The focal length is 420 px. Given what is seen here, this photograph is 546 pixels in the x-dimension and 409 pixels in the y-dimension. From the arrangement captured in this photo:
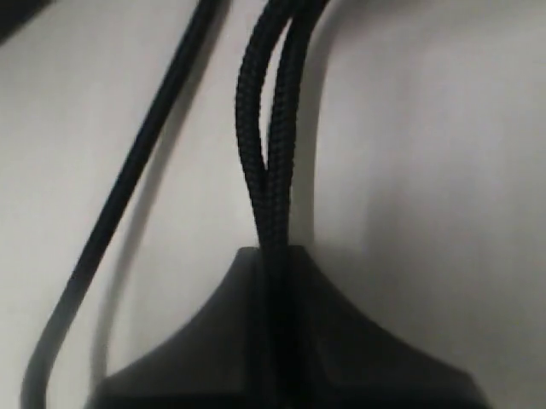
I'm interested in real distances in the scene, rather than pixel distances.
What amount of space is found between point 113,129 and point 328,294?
0.103 metres

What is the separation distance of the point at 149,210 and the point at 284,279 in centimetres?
6.7

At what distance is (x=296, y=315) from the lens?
0.080m

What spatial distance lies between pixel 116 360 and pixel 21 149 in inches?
3.50

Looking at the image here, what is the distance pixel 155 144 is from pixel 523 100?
0.110 metres

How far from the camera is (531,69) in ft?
0.350

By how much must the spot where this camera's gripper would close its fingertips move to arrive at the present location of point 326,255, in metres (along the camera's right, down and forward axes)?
(0.014, -0.011, 0.004)

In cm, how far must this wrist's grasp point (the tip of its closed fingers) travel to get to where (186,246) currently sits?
3.8

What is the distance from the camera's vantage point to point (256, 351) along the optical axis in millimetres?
66

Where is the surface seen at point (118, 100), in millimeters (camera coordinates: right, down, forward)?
(-55, -31, 151)

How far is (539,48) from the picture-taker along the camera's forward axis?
10.6cm

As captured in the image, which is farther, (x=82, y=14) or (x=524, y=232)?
(x=82, y=14)

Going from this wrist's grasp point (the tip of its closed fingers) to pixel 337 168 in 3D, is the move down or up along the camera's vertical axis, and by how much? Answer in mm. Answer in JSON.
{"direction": "up", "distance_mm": 37}

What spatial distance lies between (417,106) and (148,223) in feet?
0.309

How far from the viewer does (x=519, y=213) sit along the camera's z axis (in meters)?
0.107

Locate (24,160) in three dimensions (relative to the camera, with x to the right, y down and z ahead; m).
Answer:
(-0.096, -0.010, 0.165)

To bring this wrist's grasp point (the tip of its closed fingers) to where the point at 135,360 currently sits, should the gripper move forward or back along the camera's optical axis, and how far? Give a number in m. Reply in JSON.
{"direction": "forward", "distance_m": 0.025}

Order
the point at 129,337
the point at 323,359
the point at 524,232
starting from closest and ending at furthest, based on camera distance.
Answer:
the point at 323,359 → the point at 524,232 → the point at 129,337

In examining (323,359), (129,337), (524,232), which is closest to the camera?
(323,359)

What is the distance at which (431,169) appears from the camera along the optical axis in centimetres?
11.4

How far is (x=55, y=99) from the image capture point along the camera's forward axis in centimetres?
16.1

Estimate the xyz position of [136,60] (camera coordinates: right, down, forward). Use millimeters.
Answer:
(-47, -44, 149)

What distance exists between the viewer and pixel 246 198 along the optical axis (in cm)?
13.3

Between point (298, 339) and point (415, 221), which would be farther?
point (415, 221)

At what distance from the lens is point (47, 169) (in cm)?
16.1

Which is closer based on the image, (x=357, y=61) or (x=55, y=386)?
(x=357, y=61)

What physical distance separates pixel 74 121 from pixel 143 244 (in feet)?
0.179
